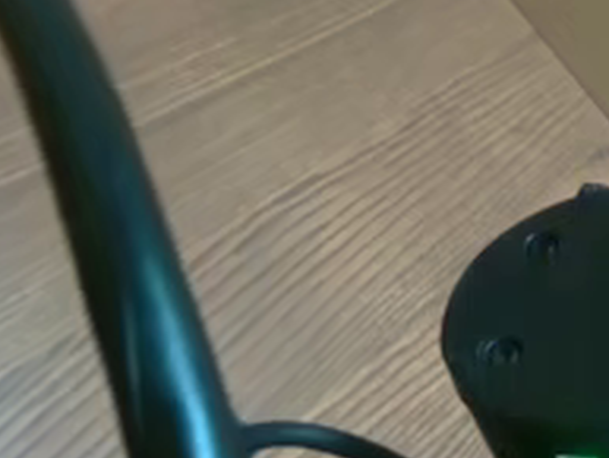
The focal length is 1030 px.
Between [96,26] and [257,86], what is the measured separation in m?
0.117

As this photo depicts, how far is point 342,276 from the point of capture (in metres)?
0.685

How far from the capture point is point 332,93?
0.766 metres

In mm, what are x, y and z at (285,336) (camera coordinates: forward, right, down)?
(640, -11, 67)

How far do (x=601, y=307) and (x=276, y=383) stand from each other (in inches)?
18.12

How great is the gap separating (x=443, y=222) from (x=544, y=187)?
0.126 m

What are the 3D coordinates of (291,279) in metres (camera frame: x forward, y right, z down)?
(0.665, -0.007, 0.033)

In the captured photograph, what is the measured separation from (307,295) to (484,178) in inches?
8.50

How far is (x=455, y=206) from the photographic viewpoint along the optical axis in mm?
773

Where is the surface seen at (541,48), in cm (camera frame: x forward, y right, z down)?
(93.3, 21.8, -16.5)

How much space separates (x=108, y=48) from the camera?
0.680m

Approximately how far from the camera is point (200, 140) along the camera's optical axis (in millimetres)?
682

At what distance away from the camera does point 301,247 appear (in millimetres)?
680

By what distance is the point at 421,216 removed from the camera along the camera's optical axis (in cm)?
75.1

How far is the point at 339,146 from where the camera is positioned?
0.742 m

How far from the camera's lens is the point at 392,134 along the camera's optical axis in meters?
0.777
